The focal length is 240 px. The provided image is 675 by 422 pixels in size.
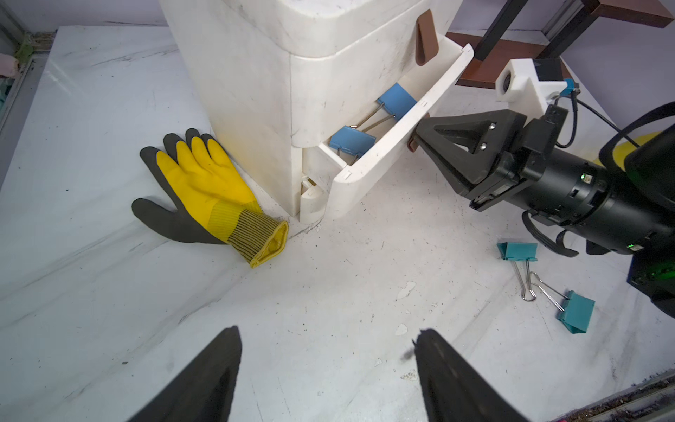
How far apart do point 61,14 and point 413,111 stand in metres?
0.643

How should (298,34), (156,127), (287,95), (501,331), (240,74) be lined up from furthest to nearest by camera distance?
(156,127) > (501,331) > (240,74) > (287,95) > (298,34)

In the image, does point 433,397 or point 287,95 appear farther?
point 287,95

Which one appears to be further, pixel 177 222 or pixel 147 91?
pixel 147 91

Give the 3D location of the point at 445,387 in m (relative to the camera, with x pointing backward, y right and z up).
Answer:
(-0.077, 0.037, -0.055)

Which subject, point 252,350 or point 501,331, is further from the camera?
point 501,331

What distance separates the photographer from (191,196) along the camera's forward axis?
0.301 m

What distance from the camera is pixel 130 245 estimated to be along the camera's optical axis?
300 mm

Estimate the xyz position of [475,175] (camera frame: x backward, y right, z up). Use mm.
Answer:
(-216, 131, 28)

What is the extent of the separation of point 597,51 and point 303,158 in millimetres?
802

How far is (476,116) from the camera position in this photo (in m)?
0.229

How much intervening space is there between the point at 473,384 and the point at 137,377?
32.8 cm

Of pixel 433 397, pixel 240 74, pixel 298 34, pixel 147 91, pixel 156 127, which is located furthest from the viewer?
pixel 147 91

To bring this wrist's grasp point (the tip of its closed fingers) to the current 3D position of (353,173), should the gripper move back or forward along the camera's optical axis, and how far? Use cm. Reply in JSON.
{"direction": "forward", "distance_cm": 10.0}

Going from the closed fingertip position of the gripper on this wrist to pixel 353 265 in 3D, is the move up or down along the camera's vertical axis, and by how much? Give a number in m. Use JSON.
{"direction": "down", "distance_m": 0.024}

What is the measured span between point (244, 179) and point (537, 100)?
1.181 feet

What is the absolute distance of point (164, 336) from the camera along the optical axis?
0.266 m

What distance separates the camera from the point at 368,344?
28.9 cm

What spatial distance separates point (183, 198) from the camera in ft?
0.987

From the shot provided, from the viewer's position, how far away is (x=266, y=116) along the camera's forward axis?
7.91 inches

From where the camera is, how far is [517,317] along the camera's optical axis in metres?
0.327

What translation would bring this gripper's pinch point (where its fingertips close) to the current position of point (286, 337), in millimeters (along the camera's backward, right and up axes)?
(-186, -54, -94)

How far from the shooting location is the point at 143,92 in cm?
39.9

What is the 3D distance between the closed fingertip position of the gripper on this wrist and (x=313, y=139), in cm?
14.7

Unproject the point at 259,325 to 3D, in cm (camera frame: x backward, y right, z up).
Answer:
(-28.2, -8.7, -13.1)

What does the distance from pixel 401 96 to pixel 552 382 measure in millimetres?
384

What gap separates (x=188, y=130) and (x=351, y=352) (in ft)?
1.216
